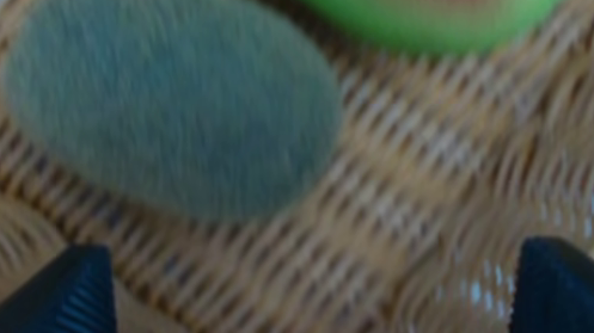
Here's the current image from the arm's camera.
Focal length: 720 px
Hey, if I nudge the gripper 1 cm forward, are the fingertips going to end up past the brown kiwi?
no
Would moving the gripper to the right take it away from the brown kiwi?
yes
